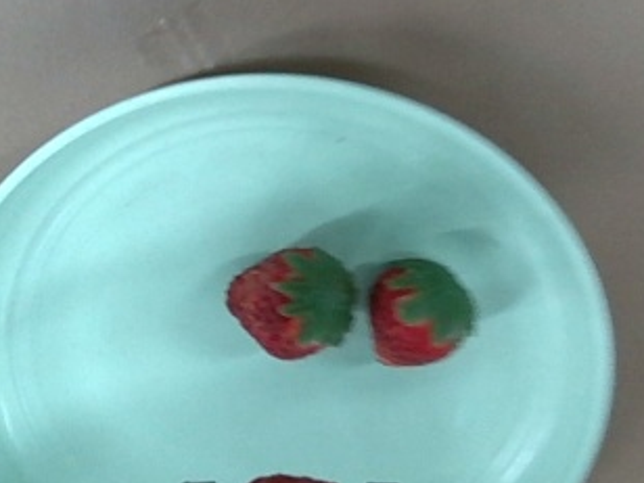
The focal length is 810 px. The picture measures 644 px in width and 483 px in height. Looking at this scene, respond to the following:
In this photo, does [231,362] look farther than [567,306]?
Yes

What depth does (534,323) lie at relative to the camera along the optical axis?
247 mm

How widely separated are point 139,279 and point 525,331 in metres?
0.12

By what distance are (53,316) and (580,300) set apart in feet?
0.52

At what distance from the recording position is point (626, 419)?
0.28 m

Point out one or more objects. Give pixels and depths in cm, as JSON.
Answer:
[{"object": "pale mint-green plate", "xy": [116, 237], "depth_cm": 24.2}]

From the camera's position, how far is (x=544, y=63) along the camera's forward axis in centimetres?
22.7

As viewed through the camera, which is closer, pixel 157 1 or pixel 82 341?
pixel 157 1

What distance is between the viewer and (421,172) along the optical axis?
0.23 meters

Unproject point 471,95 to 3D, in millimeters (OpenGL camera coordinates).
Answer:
(43, 42, -231)

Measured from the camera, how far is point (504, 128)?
235 millimetres

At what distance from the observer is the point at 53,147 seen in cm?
20.8

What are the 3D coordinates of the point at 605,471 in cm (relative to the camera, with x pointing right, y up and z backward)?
(10.0, -8.1, -28.5)

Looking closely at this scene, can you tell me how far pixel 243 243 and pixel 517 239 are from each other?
81 millimetres

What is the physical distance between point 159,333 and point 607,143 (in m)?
0.15

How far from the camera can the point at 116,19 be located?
0.730 ft

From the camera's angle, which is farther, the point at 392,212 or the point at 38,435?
the point at 38,435

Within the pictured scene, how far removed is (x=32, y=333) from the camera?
0.25 m
